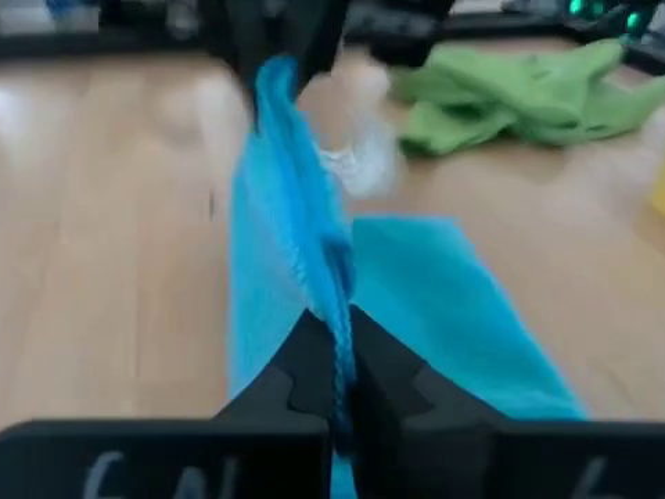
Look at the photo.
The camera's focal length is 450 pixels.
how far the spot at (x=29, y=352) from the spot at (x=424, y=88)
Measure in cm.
33.2 cm
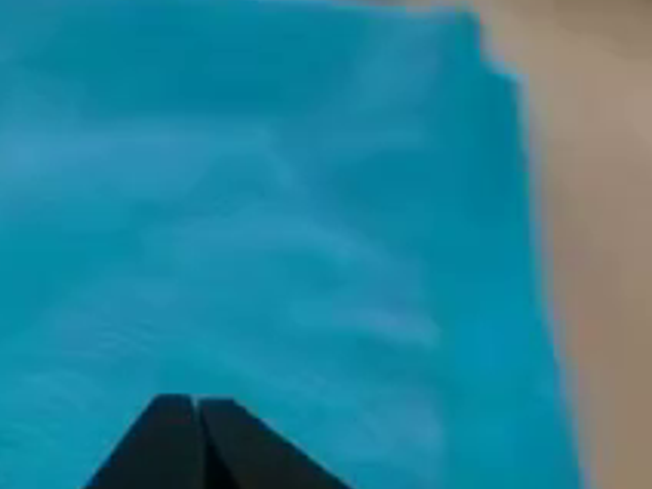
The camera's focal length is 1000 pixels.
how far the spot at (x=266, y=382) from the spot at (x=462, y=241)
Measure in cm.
6.1 cm
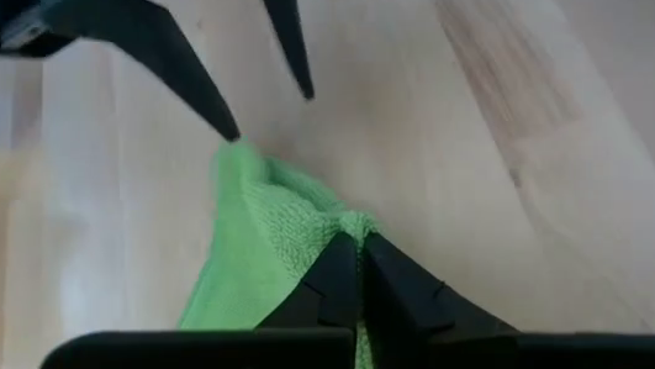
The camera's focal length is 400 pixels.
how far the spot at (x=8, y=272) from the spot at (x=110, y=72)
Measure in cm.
18.5 cm
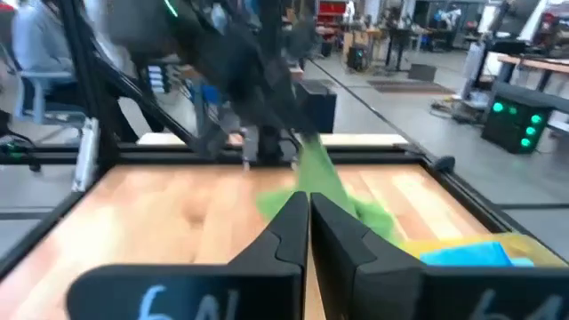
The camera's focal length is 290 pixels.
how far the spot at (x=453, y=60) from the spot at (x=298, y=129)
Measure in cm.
586.5 cm
